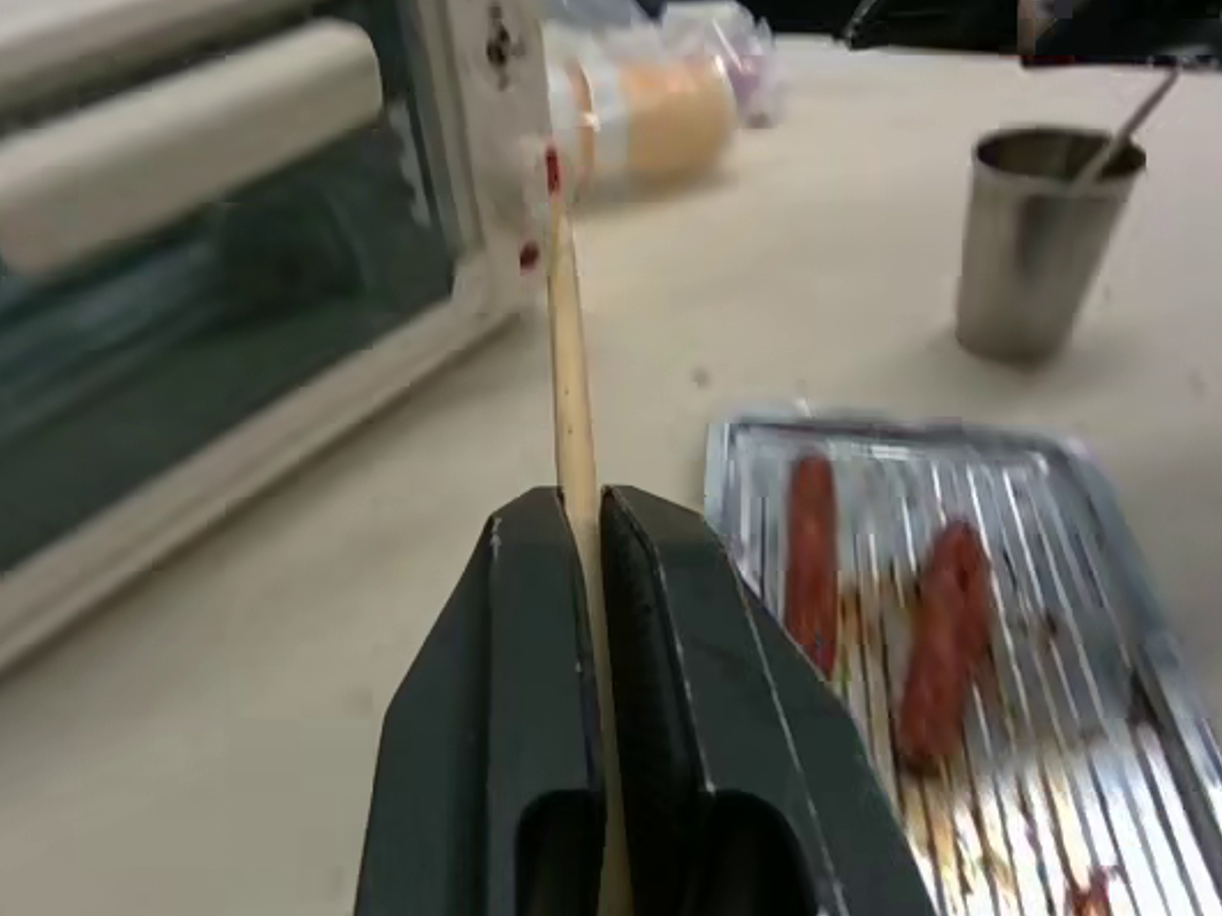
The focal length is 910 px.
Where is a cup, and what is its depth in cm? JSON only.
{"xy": [1025, 242], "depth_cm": 35.8}
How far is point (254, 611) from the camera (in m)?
0.326
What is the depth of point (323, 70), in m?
0.244
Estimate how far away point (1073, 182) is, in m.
0.342
